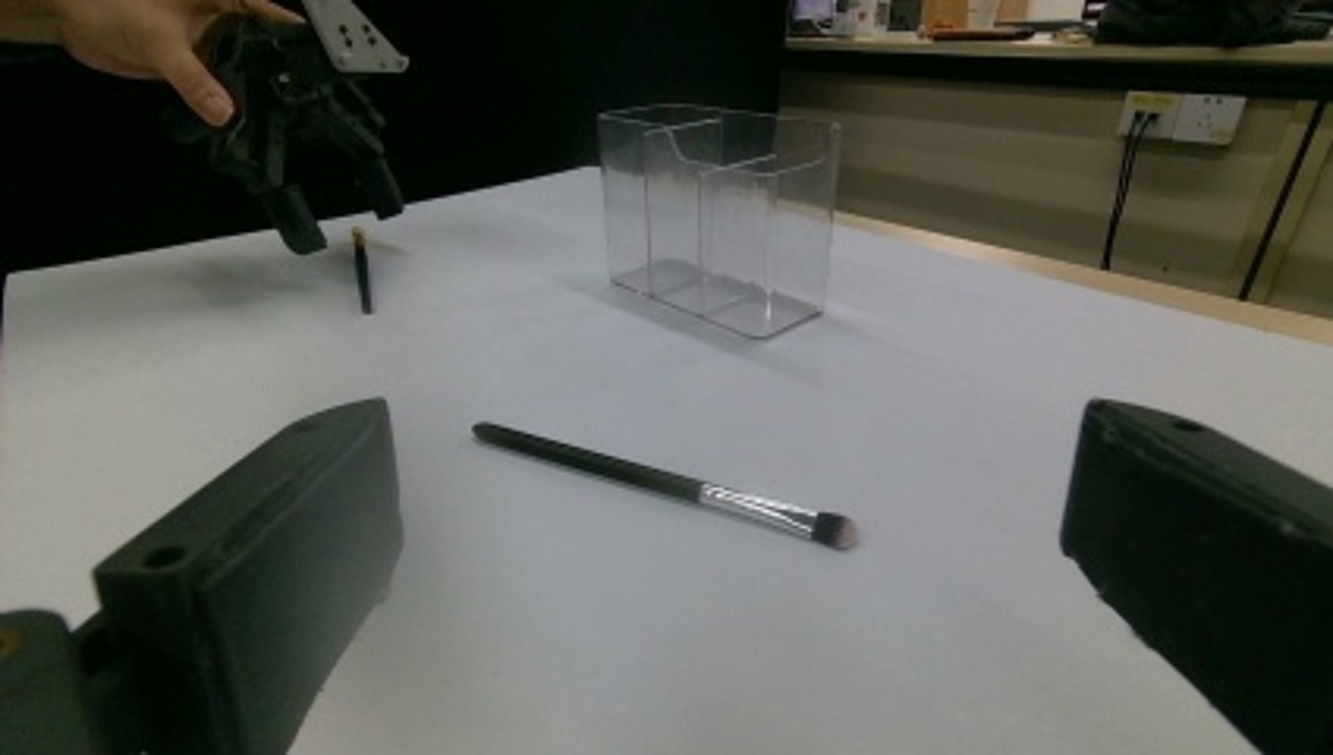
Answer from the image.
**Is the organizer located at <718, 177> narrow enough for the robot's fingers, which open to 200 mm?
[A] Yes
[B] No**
A

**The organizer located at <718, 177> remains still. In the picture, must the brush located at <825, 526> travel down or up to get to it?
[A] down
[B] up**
B

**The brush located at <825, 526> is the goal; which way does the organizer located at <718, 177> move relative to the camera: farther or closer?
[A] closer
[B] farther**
A

